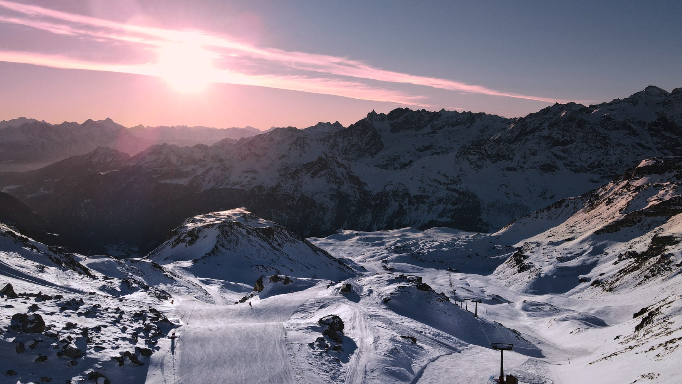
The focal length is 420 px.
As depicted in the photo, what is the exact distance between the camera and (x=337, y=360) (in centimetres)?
3341

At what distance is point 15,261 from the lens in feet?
150

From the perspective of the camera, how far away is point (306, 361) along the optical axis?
32.6 m

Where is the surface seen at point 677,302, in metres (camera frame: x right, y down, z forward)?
(35.83, 11.75, 45.01)

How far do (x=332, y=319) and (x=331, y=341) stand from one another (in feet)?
12.0

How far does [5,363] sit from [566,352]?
54.5 meters

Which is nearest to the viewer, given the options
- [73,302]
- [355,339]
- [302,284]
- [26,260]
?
[73,302]

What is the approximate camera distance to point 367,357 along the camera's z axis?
34791mm

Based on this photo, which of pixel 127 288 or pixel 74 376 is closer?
pixel 74 376

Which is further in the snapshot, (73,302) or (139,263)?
(139,263)

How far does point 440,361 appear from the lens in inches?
1483

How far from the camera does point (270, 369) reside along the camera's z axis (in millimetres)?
30825

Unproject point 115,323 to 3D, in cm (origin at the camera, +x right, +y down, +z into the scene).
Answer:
(-1748, 1016, 3257)

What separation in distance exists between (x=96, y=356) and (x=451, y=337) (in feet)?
116

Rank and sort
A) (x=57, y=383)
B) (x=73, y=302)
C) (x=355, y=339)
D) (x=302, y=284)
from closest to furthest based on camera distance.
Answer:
(x=57, y=383) < (x=73, y=302) < (x=355, y=339) < (x=302, y=284)

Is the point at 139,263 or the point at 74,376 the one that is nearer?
the point at 74,376

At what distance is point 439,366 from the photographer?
119 feet

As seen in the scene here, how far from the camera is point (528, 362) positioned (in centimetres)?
4035

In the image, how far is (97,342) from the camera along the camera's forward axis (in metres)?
28.5

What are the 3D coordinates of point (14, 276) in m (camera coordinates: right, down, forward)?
(-31.80, 8.21, 40.96)

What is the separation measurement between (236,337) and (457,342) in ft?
78.3

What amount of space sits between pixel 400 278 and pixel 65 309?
48.5m

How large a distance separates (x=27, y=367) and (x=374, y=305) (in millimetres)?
39654
